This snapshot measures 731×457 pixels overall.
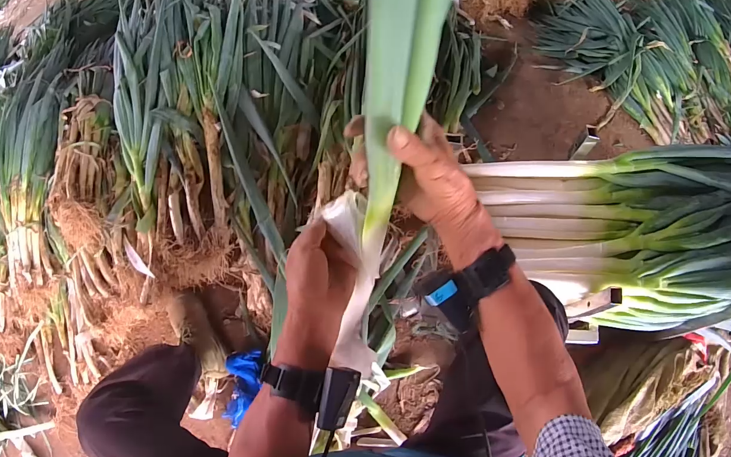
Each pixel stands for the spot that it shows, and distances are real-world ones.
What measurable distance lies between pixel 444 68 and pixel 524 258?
70.1cm

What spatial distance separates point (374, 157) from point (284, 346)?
218 millimetres

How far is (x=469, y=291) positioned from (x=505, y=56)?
111.9cm

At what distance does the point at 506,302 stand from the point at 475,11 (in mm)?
1317

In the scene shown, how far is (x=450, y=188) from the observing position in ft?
1.13

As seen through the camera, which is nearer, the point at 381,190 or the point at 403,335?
the point at 381,190

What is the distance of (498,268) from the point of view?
34.5 centimetres

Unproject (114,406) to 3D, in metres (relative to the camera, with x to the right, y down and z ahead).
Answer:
(-0.323, 0.243, 0.360)

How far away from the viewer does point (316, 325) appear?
1.264 ft

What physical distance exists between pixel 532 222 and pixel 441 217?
0.32 m

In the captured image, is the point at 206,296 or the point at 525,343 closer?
the point at 525,343

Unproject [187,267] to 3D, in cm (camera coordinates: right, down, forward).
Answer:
(-39.5, 9.0, 74.7)

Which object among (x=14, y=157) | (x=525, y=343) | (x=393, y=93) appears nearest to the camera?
(x=393, y=93)

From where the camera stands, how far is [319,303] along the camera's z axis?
1.282 ft

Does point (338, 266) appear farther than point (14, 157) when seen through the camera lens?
No

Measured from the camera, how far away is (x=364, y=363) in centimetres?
62.3

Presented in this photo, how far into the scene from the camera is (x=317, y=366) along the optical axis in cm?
37.9

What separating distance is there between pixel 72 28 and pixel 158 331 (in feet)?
4.61

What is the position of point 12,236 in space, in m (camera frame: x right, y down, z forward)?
(-1.018, 0.026, 0.698)

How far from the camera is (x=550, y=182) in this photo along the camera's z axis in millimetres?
625

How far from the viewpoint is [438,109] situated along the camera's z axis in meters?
1.01

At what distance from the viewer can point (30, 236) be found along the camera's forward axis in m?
0.74

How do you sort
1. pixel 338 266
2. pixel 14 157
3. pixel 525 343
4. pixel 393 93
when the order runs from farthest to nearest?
pixel 14 157
pixel 338 266
pixel 525 343
pixel 393 93
